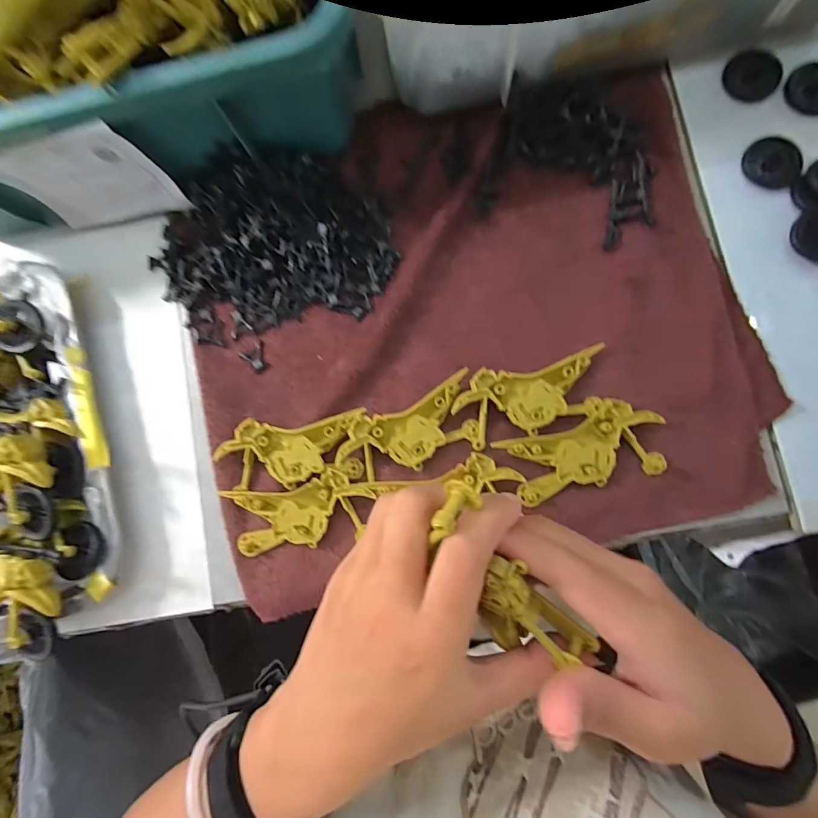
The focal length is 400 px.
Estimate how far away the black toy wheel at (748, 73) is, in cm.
29.0
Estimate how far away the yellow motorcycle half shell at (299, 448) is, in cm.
28.1
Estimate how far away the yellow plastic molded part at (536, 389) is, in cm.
27.2
